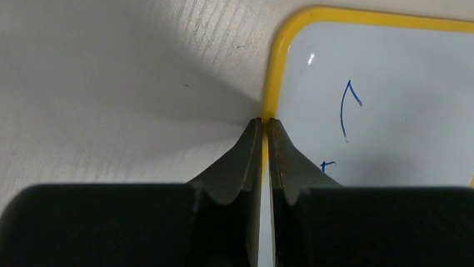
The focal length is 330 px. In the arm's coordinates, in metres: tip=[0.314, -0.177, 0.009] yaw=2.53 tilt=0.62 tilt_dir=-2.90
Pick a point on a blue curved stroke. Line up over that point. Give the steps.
Blue curved stroke: pixel (348, 87)
Spot straight below the gripper: (263, 125)
Gap right in the image: about 0.046 m
Gap up in the image: about 0.011 m
Image right, in the arm's axes = (cos(yaw), sin(yaw)) = (cos(2.53), sin(2.53)) = (-0.819, 0.574)
Image up, in the arm's axes = (-sin(yaw), cos(yaw)) = (-0.574, -0.819)
Move = gap right * image right + gap up * image up = 0.046 * (-0.819, 0.574) + 0.011 * (-0.574, -0.819) = (-0.044, 0.017) m
Goal = tip + move = (0.314, -0.177) + (-0.044, 0.017) = (0.270, -0.160) m
Distance to move = sqrt((-0.044)^2 + 0.017^2) = 0.047 m
Lined up before moving (within 0.02 m)? 0.047 >= 0.02, so no
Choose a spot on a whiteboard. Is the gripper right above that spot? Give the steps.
Whiteboard: pixel (395, 100)
Spot straight below the gripper: (263, 125)
Gap right in the image: about 0.079 m
Gap up in the image: about -0.003 m
Image right, in the arm's axes = (cos(yaw), sin(yaw)) = (cos(2.53), sin(2.53)) = (-0.819, 0.574)
Image up, in the arm's axes = (-sin(yaw), cos(yaw)) = (-0.574, -0.819)
Move = gap right * image right + gap up * image up = 0.079 * (-0.819, 0.574) + (-0.003) * (-0.574, -0.819) = (-0.063, 0.048) m
Goal = tip + move = (0.314, -0.177) + (-0.063, 0.048) = (0.251, -0.129) m
Distance to move = sqrt((-0.063)^2 + 0.048^2) = 0.079 m
Lined up (within 0.02 m)? 0.079 >= 0.02, so no
